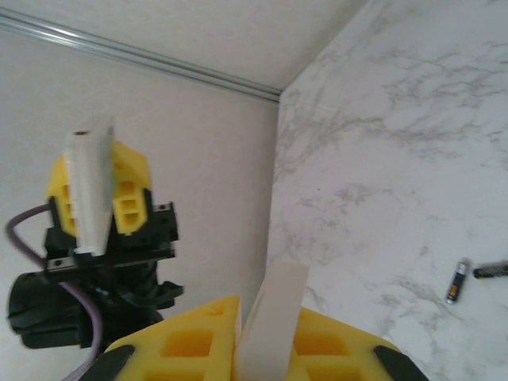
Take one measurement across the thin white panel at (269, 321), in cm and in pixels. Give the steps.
True size: about 1.1 cm
Endpoints: (248, 317), (296, 327)
Apparent size = sqrt((296 - 248)^2 + (327 - 317)^2) = 49 px
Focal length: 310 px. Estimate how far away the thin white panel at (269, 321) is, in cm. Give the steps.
Distance = focal length * true size / apparent size = 310 * 1.1 / 49 = 7.0 cm
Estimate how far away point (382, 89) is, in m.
0.464
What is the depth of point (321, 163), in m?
0.595
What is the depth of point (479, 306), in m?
0.285
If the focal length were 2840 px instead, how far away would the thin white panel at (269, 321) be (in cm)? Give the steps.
Distance = focal length * true size / apparent size = 2840 * 1.1 / 49 = 63.8 cm
